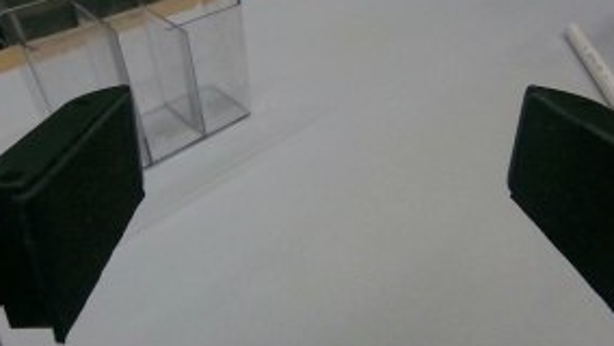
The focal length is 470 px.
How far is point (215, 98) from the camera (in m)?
0.321
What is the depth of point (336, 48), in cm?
43.6
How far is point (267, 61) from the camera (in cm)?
42.1
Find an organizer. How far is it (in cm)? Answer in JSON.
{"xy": [143, 31], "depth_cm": 26.5}
